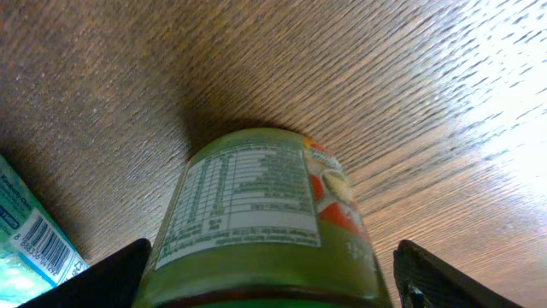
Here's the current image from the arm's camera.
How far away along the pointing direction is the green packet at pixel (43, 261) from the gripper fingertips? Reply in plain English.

In the gripper's forward direction, the gap from the tips to the green packet at pixel (43, 261) measures 1.2 centimeters.

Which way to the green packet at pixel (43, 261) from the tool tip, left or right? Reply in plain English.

Compared with the jaws, the green packet at pixel (43, 261) is off to the left.

